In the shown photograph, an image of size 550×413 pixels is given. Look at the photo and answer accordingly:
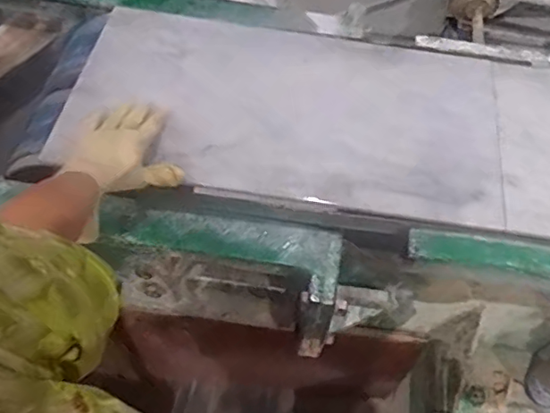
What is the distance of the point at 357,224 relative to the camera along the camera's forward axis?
0.69 meters

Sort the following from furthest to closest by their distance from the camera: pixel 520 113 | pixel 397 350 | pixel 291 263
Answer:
pixel 397 350, pixel 520 113, pixel 291 263

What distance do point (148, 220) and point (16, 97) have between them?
395 mm

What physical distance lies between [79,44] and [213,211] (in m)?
0.35

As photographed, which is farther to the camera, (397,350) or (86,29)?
(397,350)

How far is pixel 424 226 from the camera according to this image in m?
0.68

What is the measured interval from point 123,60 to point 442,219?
18.88 inches

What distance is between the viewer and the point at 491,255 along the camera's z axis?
65.1 cm

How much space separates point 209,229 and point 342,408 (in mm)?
669

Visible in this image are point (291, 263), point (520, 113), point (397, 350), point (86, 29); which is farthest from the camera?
point (397, 350)

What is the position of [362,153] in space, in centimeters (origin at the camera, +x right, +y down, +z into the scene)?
(12.0, -7.2, 72.3)

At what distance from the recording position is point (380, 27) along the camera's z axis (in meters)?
1.44

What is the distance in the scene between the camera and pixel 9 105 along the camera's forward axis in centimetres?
92.4

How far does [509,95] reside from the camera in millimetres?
758

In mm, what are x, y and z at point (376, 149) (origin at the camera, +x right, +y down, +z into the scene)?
(138, -77, 723)

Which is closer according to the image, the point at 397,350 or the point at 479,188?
the point at 479,188

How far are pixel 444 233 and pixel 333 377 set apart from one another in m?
0.63

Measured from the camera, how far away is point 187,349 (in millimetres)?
1071

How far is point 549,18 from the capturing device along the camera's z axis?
1531 millimetres

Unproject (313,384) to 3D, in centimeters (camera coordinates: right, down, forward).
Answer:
(8.6, 38.2, 118.7)

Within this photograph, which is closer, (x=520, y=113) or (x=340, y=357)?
(x=520, y=113)

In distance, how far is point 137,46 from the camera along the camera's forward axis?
77.2 cm

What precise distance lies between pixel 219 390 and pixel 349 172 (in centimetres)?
64.9
